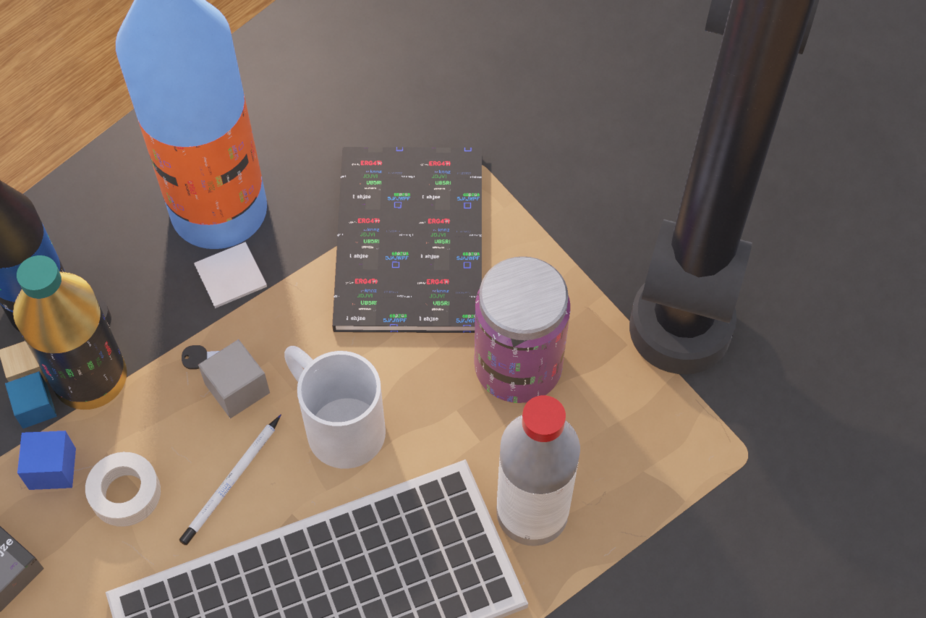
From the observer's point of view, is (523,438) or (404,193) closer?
(523,438)

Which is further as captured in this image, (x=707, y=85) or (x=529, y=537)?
(x=707, y=85)

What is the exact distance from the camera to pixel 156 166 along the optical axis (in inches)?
46.69

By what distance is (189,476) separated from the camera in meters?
1.16

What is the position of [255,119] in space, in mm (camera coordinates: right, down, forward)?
(-196, -179, 1341)

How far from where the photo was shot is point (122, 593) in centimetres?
110.1

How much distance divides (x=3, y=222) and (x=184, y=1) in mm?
223

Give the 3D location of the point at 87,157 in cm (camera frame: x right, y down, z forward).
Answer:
(-34.8, -14.1, 131.9)

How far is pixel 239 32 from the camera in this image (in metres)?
1.39

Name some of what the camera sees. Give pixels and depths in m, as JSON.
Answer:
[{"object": "pen", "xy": [228, 483], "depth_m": 1.152}]

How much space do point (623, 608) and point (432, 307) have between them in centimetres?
30.3

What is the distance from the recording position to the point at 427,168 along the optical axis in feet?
4.26

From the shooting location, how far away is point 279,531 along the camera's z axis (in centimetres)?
112.5

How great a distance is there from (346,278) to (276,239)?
0.272 ft

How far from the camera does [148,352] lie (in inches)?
48.01

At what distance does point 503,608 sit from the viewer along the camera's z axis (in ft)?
3.59

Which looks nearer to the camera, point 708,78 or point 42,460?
point 42,460

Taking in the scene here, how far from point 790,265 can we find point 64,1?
1.51 m
